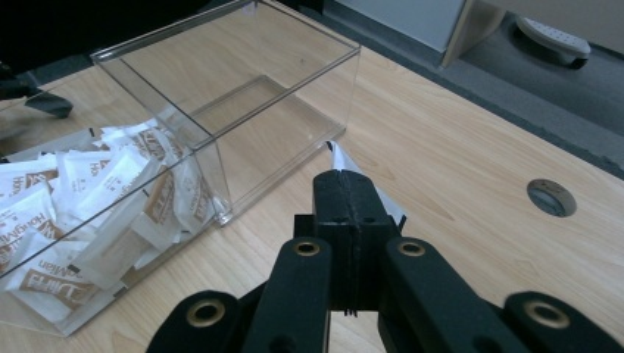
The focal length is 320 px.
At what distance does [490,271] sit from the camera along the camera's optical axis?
28.8 centimetres

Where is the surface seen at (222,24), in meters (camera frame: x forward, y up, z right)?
(0.357, 0.170, -0.099)

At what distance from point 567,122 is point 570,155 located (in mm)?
1260

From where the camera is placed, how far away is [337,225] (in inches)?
3.23

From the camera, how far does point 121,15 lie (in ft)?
4.171

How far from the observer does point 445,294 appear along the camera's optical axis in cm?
5.8

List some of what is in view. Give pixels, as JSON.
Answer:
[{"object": "thin white sachet", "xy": [351, 166]}]

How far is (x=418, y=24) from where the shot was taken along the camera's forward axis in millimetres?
1504

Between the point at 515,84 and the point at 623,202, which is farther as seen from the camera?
the point at 515,84

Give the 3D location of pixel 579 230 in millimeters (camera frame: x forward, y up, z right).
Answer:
(318, -54, 269)

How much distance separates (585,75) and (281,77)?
1830 millimetres

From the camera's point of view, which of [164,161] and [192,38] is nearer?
[164,161]

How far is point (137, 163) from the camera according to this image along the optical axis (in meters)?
0.269

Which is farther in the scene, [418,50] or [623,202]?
[418,50]

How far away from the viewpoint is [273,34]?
0.386 metres

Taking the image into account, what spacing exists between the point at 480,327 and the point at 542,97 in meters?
1.772

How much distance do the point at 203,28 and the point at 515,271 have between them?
0.393 metres

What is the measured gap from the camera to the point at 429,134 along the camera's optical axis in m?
0.393
